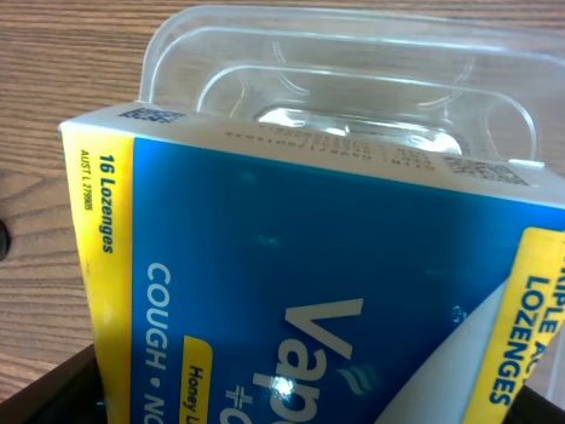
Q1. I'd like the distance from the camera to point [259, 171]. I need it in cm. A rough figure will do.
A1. 6 cm

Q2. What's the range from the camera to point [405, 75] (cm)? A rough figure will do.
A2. 20 cm

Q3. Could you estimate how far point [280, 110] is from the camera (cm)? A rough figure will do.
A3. 21 cm

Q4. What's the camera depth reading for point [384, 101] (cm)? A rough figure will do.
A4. 20 cm

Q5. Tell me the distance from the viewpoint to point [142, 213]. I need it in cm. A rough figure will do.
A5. 6 cm

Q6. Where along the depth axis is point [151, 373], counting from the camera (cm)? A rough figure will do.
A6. 7 cm

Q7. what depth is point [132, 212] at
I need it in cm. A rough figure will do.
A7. 6 cm

